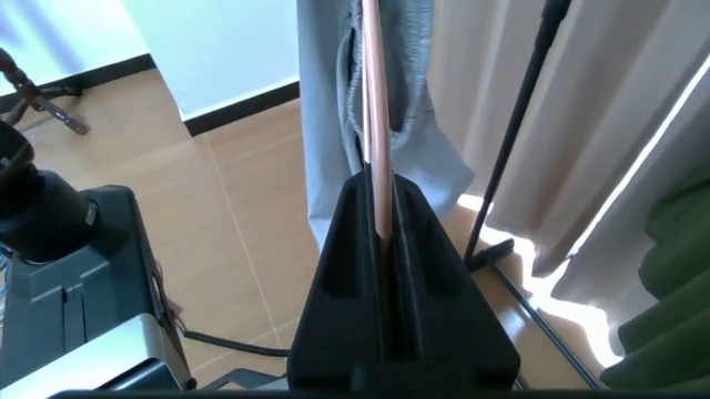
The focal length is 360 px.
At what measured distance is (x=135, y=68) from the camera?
6.954 feet

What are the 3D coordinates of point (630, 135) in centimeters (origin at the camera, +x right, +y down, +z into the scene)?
(50.2, -12.0, 65.1)

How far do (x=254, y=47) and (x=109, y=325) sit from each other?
1645 millimetres

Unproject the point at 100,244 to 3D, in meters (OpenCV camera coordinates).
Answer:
(-0.286, 0.048, 0.406)

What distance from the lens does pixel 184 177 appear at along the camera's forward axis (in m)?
1.574

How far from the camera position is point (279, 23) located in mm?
1702

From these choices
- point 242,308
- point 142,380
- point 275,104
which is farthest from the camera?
point 275,104

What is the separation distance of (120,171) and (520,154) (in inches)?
65.75

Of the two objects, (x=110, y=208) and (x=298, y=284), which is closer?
(x=110, y=208)

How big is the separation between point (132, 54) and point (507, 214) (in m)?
2.178

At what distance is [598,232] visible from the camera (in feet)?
2.754

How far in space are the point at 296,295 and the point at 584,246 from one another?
0.818 metres

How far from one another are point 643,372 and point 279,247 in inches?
41.31

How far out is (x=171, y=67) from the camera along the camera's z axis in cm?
162.4

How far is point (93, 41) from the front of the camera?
1942 millimetres

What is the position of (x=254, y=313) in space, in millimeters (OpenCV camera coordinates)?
(-310, 350, 1137)

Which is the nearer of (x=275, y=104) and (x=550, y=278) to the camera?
(x=550, y=278)

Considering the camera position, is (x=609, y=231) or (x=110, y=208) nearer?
(x=110, y=208)

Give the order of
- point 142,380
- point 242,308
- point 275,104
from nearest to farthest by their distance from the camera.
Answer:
point 142,380 < point 242,308 < point 275,104

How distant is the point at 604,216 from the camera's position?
0.791m

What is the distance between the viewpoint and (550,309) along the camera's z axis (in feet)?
3.308

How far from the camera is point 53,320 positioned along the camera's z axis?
1.161 feet

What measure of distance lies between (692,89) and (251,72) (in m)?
1.701
